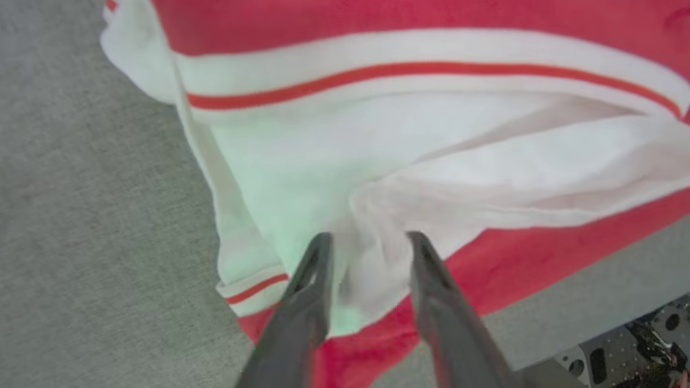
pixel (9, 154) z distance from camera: 114 millimetres
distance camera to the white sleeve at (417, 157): 108 millimetres
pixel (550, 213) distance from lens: 116 millimetres
